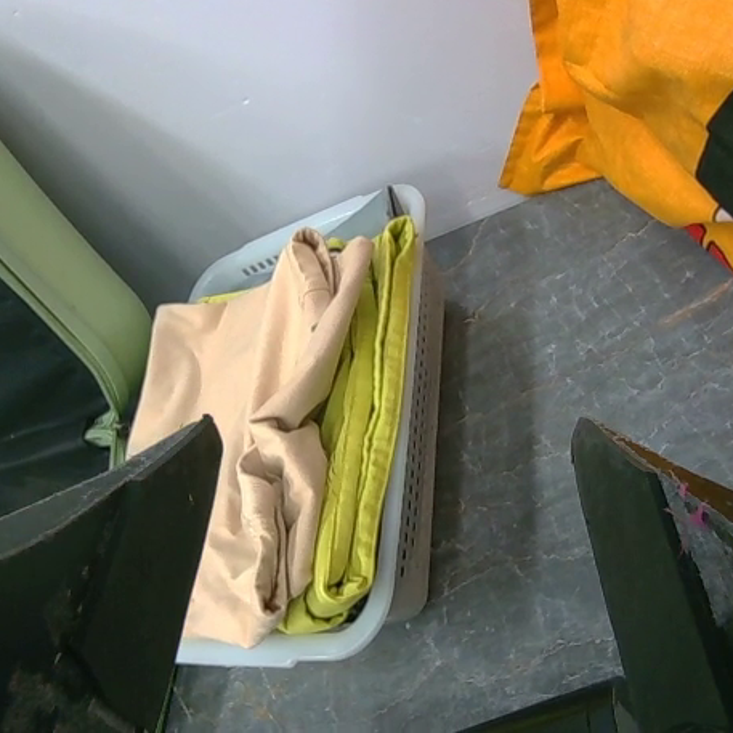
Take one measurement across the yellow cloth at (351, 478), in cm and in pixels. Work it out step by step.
Real size ≈ 26.5 cm
Edges: (322, 629), (402, 218)
Size in the image = √((402 - 322)² + (629 - 218)²) = 419 px
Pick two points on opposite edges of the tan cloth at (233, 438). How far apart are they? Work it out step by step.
Real size ≈ 25.8 cm
Edges: (196, 636), (262, 287)
Size in the image = √((262 - 196)² + (636 - 287)²) = 355 px
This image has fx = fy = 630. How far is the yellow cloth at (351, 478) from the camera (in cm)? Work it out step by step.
Distance from the camera = focal length · real size / size in the image = 630 · 26.5 / 419 = 39.8 cm
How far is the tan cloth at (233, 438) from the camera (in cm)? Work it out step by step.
Distance from the camera = focal length · real size / size in the image = 630 · 25.8 / 355 = 45.8 cm
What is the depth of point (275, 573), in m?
0.320
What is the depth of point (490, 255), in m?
0.557
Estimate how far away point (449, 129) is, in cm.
53.8
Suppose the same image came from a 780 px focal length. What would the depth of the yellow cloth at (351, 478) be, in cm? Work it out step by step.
Distance from the camera = focal length · real size / size in the image = 780 · 26.5 / 419 = 49.3 cm
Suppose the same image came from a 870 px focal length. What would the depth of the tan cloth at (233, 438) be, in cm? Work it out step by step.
Distance from the camera = focal length · real size / size in the image = 870 · 25.8 / 355 = 63.2 cm
